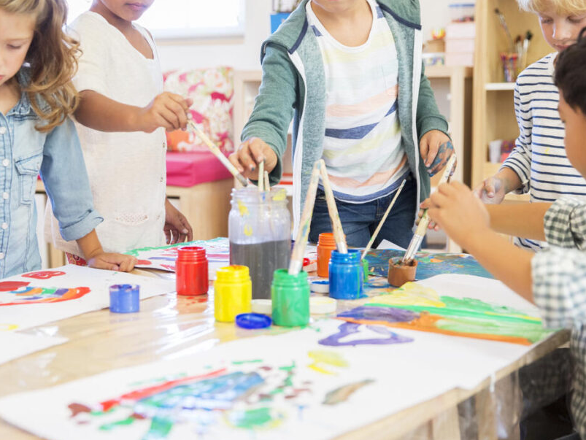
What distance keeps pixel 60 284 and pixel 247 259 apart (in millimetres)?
316

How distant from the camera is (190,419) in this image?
65 centimetres

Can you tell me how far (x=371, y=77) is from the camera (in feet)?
5.15

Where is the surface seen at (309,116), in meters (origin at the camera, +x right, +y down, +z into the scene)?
(0.03, -0.22, 1.54)

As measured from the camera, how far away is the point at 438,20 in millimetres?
3391

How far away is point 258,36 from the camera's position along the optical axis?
376 cm

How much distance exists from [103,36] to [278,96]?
44 centimetres

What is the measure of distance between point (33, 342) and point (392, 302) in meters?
0.49

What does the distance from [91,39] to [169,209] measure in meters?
0.47

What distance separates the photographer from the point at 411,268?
1175 mm

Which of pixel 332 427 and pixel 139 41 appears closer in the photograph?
pixel 332 427

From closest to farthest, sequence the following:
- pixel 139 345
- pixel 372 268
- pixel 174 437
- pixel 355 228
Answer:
1. pixel 174 437
2. pixel 139 345
3. pixel 372 268
4. pixel 355 228

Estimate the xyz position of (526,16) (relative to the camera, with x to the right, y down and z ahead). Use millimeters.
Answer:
(1005, -877, 3189)

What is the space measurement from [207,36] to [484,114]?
156cm

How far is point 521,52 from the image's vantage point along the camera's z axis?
3142mm

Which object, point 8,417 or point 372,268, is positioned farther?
point 372,268

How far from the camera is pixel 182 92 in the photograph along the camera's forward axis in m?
3.66

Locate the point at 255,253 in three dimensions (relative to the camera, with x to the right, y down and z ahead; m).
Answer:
(-0.06, 0.05, 1.08)

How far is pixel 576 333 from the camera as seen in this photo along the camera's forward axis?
0.87 meters

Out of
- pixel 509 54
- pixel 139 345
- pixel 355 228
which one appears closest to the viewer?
pixel 139 345

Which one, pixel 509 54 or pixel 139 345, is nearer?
pixel 139 345

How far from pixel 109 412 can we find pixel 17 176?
795 mm

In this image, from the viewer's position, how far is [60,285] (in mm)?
1156
